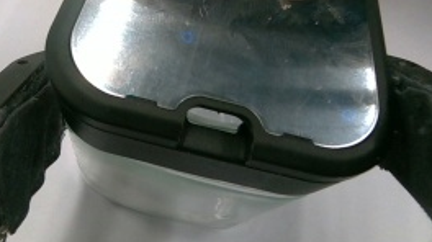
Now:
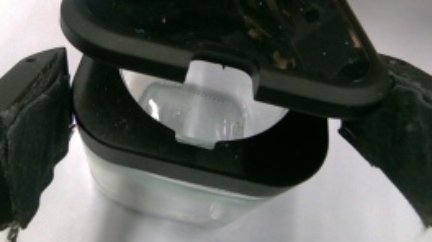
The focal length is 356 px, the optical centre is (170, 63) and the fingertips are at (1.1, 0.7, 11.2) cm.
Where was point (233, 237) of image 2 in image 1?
[240, 240]
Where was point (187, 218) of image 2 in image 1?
[191, 217]
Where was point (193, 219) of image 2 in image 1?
[199, 219]
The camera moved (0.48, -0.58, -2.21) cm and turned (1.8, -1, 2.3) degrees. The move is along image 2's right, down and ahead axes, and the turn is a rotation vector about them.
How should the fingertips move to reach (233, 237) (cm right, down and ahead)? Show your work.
In image 1: (240, 240)
Lens distortion: small
Without the rotation = (240, 240) rotated by (-1.8, 1, -2.3) degrees = (255, 252)
Shift in x = 255 − 233 = 22 px
Pixels from centre = 255 − 170 = 85 px
Depth = (focal length × move right − pixels from centre × move ahead) ÷ shift = (356 × 0.48 − 85 × (-2.21)) ÷ 22 = (170.88 − (-187.85)) ÷ 22 = 358.73 ÷ 22 = 16.3 cm
Right of the camera = (x − centre x) × depth ÷ focal length = (233 − 170) × 16.3 ÷ 356 = 2.9 cm
Down from the camera = (y − centre y) × depth ÷ focal length = (237 − 63) × 16.3 ÷ 356 = 8.0 cm
From the fingertips = (right, down, depth) − fingertips = (2.9, 8.0, 16.3) − (1.1, 0.7, 11.2) = (1.8, 7.3, 5.1) cm
Between the fingers? no
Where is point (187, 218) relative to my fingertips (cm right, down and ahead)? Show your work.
In image 1: (191, 217)
Lens distortion: small
Without the rotation = (191, 217) rotated by (-1.8, 1, -2.3) degrees = (204, 230)
Shift in x = 204 − 187 = 17 px
Pixels from centre = 204 − 170 = 34 px
Depth = (focal length × move right − pixels from centre × move ahead) ÷ shift = (356 × 0.48 − 34 × (-2.21)) ÷ 17 = (170.88 − (-75.14)) ÷ 17 = 246.02 ÷ 17 = 14.5 cm
Right of the camera = (x − centre x) × depth ÷ focal length = (187 − 170) × 14.5 ÷ 356 = 0.7 cm
Down from the camera = (y − centre y) × depth ÷ focal length = (218 − 63) × 14.5 ÷ 356 = 6.3 cm
From the fingertips = (right, down, depth) − fingertips = (0.7, 6.3, 14.5) − (1.1, 0.7, 11.2) = (-0.4, 5.6, 3.3) cm
Between the fingers? no
